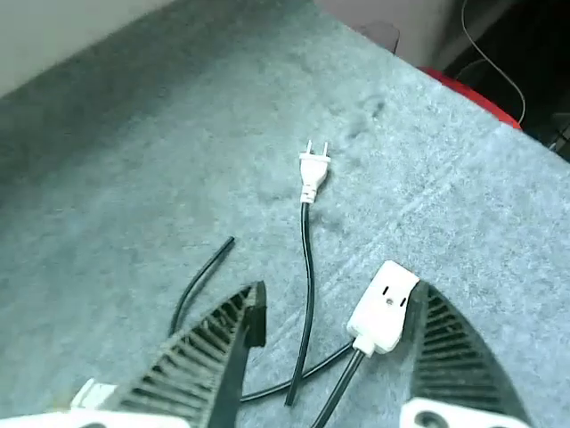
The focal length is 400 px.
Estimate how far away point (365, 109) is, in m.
0.336
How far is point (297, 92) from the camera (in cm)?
33.7
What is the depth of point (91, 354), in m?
0.236
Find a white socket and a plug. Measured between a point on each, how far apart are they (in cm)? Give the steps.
White socket: pixel (383, 308), depth ≈ 24.5 cm
Plug: pixel (313, 167), depth ≈ 30.4 cm
Gap in the image plane ≈ 10.1 cm
Depth gap = 30.4 - 24.5 = 5.9 cm
Straight-line distance = √(gap in the image plane² + depth gap²) = √(10.1² + 5.9²) = 11.7 cm
